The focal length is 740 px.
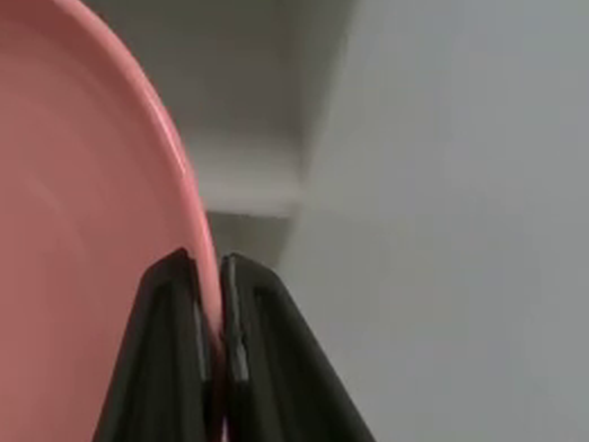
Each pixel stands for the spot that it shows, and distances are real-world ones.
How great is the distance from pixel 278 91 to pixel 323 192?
16.9 cm

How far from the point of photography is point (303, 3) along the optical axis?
1.960 feet

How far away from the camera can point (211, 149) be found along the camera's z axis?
0.571 metres

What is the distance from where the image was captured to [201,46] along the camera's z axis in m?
0.681

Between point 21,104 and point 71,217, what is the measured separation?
0.087ft

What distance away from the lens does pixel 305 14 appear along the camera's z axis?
58.0cm

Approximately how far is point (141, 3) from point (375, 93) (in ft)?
1.177

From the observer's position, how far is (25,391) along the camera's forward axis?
0.151 m

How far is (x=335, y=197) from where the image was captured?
50.0 cm

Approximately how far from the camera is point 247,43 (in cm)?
69.7

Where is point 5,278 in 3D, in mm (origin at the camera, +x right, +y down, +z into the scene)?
(-63, 13, 154)

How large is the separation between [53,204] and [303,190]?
38.2cm

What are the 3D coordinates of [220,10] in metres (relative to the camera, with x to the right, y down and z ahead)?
(-0.075, -0.203, 0.738)

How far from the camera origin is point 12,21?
0.146 meters

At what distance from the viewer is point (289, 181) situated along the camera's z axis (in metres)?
0.562

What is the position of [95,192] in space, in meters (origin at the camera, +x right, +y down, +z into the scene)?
(-0.040, -0.006, 0.145)
